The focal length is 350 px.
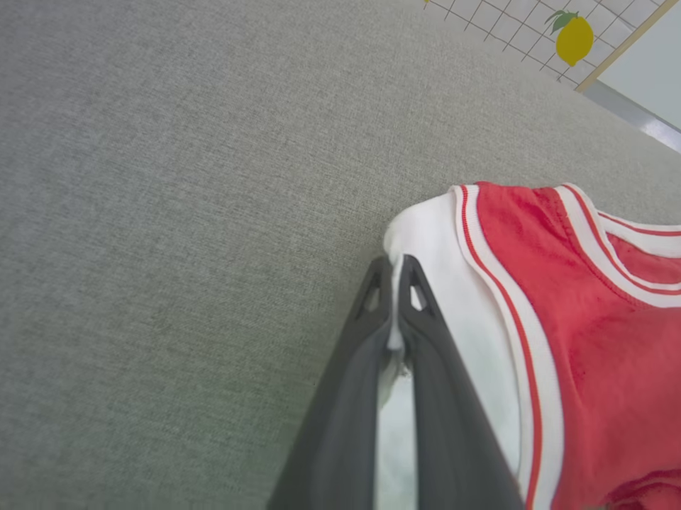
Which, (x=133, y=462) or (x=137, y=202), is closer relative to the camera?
(x=133, y=462)

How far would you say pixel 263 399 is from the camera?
0.441ft

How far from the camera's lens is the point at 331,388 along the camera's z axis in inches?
2.58

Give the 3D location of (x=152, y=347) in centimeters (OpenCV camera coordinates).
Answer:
(-6.7, 3.3, 13.3)

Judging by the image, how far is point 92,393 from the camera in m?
0.125

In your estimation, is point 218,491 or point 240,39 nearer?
point 218,491

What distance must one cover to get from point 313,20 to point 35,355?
22.4 cm

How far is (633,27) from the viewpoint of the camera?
585 mm

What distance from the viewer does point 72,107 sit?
0.521ft

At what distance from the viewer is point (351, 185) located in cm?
17.4

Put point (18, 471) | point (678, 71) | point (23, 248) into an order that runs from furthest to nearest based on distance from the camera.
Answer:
point (678, 71), point (23, 248), point (18, 471)

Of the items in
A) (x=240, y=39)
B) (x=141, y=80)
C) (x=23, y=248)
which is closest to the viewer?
(x=23, y=248)

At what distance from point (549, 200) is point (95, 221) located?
0.220 m

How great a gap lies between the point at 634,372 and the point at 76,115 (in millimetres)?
267

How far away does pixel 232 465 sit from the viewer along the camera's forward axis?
126mm

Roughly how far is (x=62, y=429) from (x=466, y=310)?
0.151 m

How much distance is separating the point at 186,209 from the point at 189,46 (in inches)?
3.82

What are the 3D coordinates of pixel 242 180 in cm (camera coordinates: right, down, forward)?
(-4.4, -3.4, 16.2)

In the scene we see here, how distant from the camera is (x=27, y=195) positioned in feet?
0.467

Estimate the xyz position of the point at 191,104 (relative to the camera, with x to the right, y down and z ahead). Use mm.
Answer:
(-71, -73, 171)

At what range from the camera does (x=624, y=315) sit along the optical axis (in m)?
0.165

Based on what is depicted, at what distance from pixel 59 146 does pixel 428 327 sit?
167mm
